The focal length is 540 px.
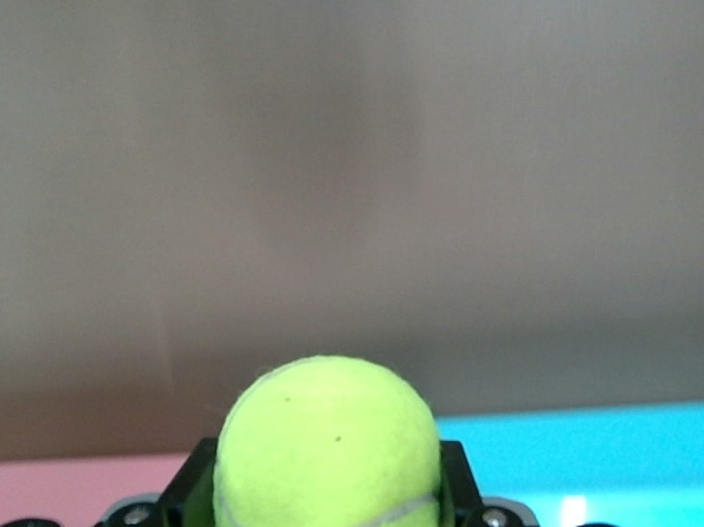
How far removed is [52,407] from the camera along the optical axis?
0.346 meters

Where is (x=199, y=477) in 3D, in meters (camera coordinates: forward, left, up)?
(0.133, 0.038, -0.053)

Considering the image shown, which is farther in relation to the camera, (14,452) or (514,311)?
(14,452)

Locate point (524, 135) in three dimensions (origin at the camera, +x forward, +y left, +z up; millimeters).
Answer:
(274, -89, 66)

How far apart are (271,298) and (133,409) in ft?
0.384

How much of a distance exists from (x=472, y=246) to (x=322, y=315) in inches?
3.63

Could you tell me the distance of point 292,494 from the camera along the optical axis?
0.122 metres

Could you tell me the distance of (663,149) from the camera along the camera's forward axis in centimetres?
26.4

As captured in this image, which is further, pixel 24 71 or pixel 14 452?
pixel 14 452

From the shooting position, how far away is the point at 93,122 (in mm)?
312

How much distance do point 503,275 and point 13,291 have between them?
0.972 feet

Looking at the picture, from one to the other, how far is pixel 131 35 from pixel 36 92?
67 millimetres

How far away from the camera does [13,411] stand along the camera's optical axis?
0.351m

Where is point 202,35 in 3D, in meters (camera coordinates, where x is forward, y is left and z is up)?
(0.294, 0.081, 0.124)

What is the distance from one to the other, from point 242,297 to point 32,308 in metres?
0.137

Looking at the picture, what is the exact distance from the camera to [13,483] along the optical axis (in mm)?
342

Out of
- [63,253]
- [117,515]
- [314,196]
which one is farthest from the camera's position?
[63,253]

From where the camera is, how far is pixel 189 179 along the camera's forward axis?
0.308 m

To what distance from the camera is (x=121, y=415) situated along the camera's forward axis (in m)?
0.338

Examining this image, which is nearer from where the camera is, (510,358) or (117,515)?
(117,515)

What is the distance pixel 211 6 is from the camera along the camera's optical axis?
0.291 m

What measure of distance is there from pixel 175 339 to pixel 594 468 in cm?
23.8

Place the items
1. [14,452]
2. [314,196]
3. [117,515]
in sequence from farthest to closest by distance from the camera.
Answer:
[14,452]
[314,196]
[117,515]
